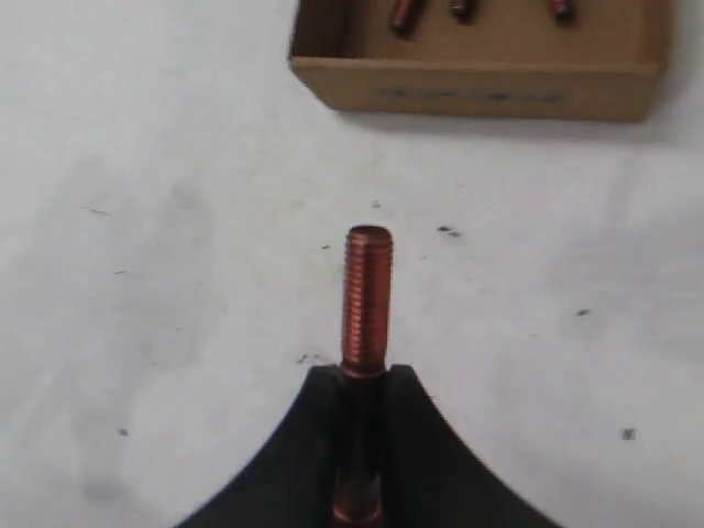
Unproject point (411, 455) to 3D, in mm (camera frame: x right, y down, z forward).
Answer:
(8, 31, 76)

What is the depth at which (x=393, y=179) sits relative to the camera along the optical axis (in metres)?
0.262

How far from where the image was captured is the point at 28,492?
312 millimetres

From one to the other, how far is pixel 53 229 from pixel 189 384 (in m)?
0.138

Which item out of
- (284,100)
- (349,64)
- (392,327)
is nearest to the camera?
(349,64)

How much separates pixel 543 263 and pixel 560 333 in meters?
0.030

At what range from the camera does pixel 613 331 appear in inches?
8.65

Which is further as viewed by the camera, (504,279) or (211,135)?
(211,135)

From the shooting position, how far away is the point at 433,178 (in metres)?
0.256

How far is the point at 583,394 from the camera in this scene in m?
0.220

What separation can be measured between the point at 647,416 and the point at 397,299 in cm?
11.1

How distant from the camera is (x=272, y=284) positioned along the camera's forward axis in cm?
27.6

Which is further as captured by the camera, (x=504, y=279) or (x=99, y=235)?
(x=99, y=235)

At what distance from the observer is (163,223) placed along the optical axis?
305 mm

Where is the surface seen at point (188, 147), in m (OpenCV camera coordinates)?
(-0.097, -0.052, 0.307)

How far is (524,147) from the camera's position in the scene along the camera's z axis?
0.799ft

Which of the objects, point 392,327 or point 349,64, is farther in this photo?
point 392,327

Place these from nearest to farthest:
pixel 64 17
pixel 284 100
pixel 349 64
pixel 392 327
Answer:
pixel 349 64 → pixel 392 327 → pixel 284 100 → pixel 64 17

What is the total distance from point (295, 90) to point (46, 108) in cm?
17.9

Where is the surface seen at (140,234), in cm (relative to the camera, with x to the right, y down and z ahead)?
(-12.5, -0.2, 31.0)

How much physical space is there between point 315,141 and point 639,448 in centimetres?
20.0

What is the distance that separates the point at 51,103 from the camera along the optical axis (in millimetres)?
348

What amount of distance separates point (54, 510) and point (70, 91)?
0.252 m
